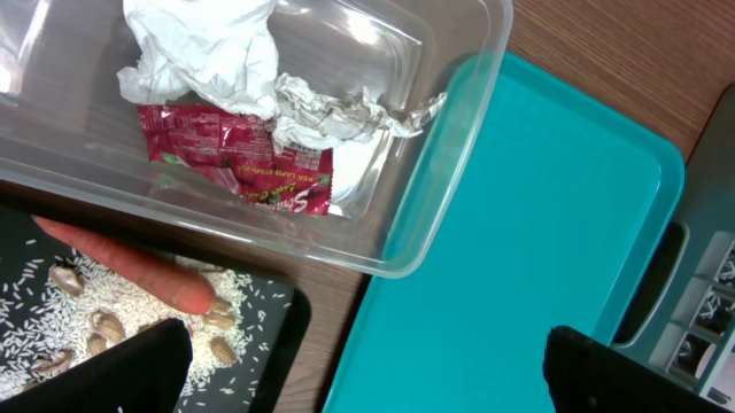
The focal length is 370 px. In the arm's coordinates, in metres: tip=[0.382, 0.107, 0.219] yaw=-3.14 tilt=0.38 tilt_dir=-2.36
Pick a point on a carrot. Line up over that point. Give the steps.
Carrot: at (179, 287)
Spot straight below the gripper: (297, 208)
Error right in the picture ≈ -0.084 m
Error up in the picture ≈ -0.058 m
Picture right, in the arm's axes = (cos(yaw), sin(yaw)) = (cos(-3.14), sin(-3.14)) = (-1.000, -0.002)
Picture up, in the arm's axes = (-sin(yaw), cos(yaw)) = (0.002, -1.000)
Move = error right × picture right + error up × picture up = -0.084 × (-1.000, -0.002) + (-0.058) × (0.002, -1.000) = (0.084, 0.058) m
New position = tip + move = (0.382, 0.107) + (0.084, 0.058) = (0.466, 0.165) m
Distance to move = √(0.084² + 0.058²) = 0.102 m
Lined up before moving (within 0.02 m)? 0.102 ≥ 0.02, so no
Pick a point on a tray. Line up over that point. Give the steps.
Tray: at (567, 194)
Spot straight below the gripper: (297, 208)
Error right in the picture ≈ 0.276 m
Error up in the picture ≈ -0.005 m, after correcting for the viewing angle (in raw pixels, the point is above the landing spot)
Picture right, in the arm's axes = (cos(yaw), sin(yaw)) = (cos(-3.14), sin(-3.14)) = (-1.000, -0.002)
Picture up, in the arm's axes = (-sin(yaw), cos(yaw)) = (0.002, -1.000)
Move = error right × picture right + error up × picture up = 0.276 × (-1.000, -0.002) + (-0.005) × (0.002, -1.000) = (-0.276, 0.004) m
New position = tip + move = (0.382, 0.107) + (-0.276, 0.004) = (0.106, 0.111) m
Distance to move = √((-0.276)² + 0.004²) = 0.276 m
Lined up before moving (within 0.02 m)? 0.276 ≥ 0.02, so no
